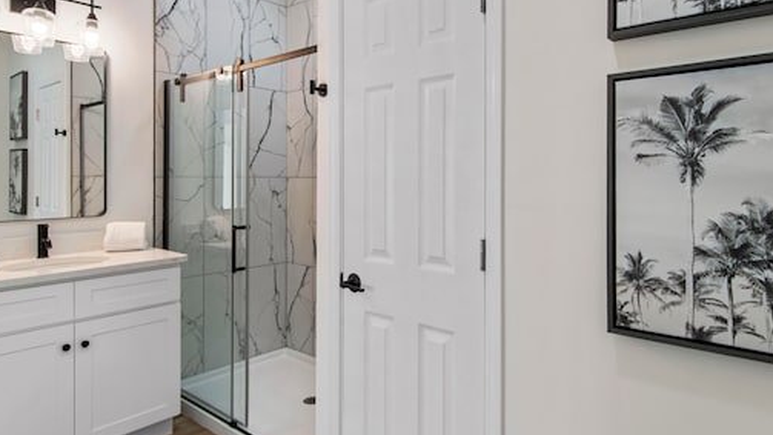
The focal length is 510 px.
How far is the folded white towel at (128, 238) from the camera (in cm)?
279.1
